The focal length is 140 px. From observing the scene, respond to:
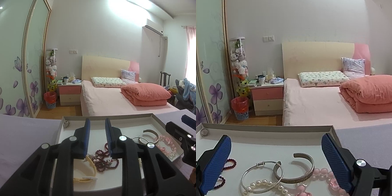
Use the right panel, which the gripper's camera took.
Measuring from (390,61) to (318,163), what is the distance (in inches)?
109.85

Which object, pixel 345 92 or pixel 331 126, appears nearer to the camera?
pixel 331 126

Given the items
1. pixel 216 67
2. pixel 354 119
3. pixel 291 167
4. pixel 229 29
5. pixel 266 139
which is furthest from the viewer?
pixel 229 29

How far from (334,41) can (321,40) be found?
0.23 m

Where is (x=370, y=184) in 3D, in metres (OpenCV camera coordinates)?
(0.043, 0.046, 0.054)

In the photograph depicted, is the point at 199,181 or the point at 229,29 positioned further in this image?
the point at 229,29

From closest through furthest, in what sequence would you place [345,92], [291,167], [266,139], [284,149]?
[291,167] < [284,149] < [266,139] < [345,92]

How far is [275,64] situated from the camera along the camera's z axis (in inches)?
81.71

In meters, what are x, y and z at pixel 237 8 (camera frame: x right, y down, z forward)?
(-0.866, -1.474, 1.725)

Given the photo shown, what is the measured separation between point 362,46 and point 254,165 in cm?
236.5

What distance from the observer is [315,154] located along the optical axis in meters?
0.25

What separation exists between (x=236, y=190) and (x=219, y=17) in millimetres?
2209

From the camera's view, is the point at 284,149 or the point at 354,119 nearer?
the point at 284,149

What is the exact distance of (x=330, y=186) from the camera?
0.17 metres

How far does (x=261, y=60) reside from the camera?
6.713 feet

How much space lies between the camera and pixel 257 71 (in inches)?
82.53

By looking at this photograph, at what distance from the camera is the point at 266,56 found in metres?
2.03

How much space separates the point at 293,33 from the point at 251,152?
2.01 m

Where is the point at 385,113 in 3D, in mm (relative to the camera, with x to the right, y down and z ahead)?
(795, 129, 980)

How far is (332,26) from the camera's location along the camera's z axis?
191.1 cm

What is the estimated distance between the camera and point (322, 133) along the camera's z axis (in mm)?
289

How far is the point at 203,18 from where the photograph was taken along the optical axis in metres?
1.18

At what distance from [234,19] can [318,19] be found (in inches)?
53.00
